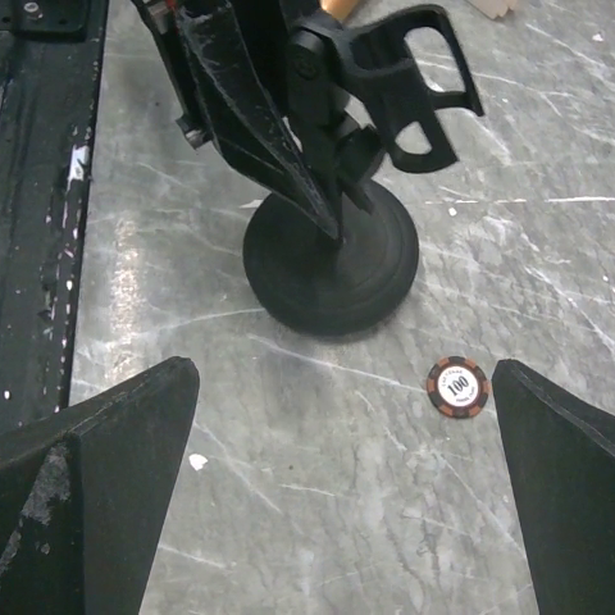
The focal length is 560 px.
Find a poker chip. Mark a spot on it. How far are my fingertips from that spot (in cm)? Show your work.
Where the fingertips would meet: pixel (340, 375), depth ≈ 14.9 cm
Poker chip: pixel (459, 387), depth ≈ 35.2 cm
Forward = object depth - fingertip depth = 35.2 - 14.9 = 20.3 cm
Right of the fingertips ≈ 6.7 cm
Down from the fingertips ≈ 3.4 cm
Total distance = √(forward² + right² + down²) = √(20.3² + 6.7² + 3.4²) = 21.6 cm
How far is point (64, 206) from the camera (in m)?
0.370
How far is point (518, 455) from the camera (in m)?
0.127
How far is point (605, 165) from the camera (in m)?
0.451
